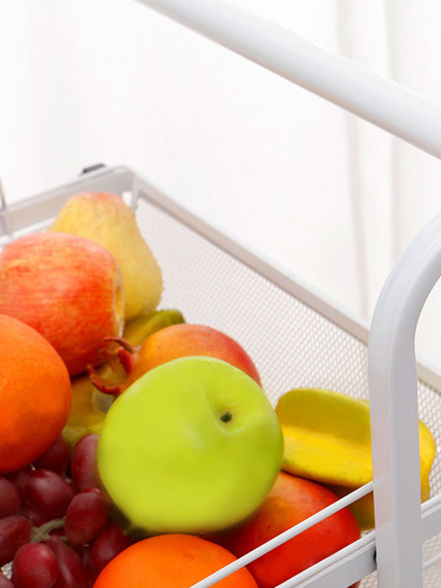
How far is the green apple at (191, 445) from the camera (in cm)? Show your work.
Edges: (97, 448), (283, 447)
Real size: about 7.6 cm
Size in pixels = sqrt((283 - 97)^2 + (448 - 447)^2) = 186 px
Focal length: about 2120 px
Distance from the camera = focal length * real size / size in pixels = 2120 * 7.6 / 186 = 86.6 cm
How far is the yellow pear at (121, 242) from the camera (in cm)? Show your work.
Edges: (69, 198), (159, 303)
Real size: about 6.8 cm
Size in pixels = sqrt((159 - 69)^2 + (303 - 198)^2) = 138 px
Distance from the camera = focal length * real size / size in pixels = 2120 * 6.8 / 138 = 104.5 cm
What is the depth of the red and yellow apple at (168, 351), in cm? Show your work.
Edges: (87, 370), (250, 357)
Real size: about 7.4 cm
Size in pixels = sqrt((250 - 87)^2 + (370 - 357)^2) = 164 px
Distance from the camera = focal length * real size / size in pixels = 2120 * 7.4 / 164 = 95.7 cm
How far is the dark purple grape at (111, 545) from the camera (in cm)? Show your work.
Edges: (90, 560), (124, 530)
Real size: about 1.9 cm
Size in pixels = sqrt((124 - 90)^2 + (560 - 530)^2) = 45 px
Distance from the camera = focal length * real size / size in pixels = 2120 * 1.9 / 45 = 89.5 cm
